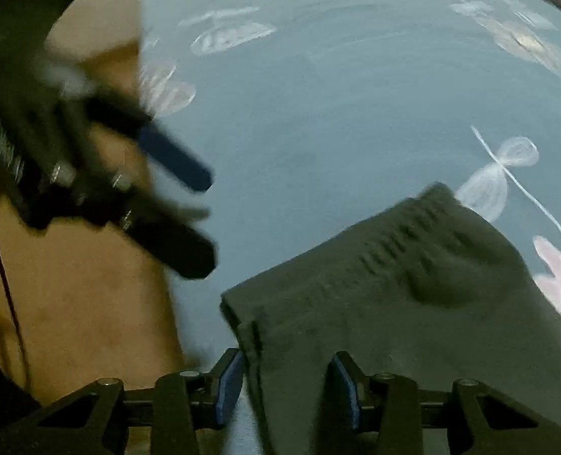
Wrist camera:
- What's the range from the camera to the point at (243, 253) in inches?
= 9.8
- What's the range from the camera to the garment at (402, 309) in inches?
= 7.5
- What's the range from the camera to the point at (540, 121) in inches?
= 13.1
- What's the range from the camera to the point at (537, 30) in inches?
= 20.5
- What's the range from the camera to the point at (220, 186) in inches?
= 11.2
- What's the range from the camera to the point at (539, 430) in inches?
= 2.2
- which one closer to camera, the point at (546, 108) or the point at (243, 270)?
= point at (243, 270)
